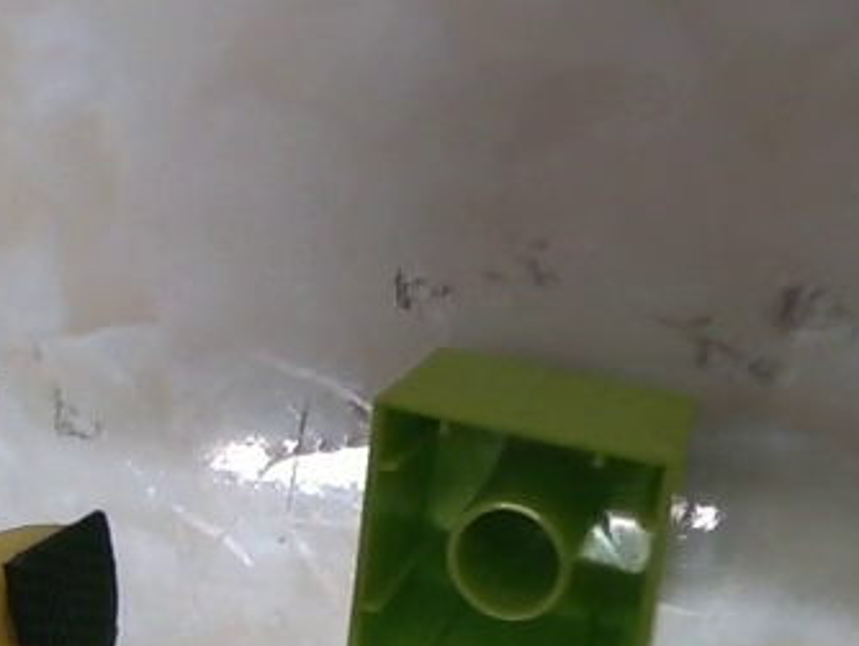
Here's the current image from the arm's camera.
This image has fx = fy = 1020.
- How far must the arm move sideways so the gripper is aligned with the lime green lego?
- 0.4 centimeters left.
- What's the distance to the lime green lego from the camera position?
- 10.9 centimeters.
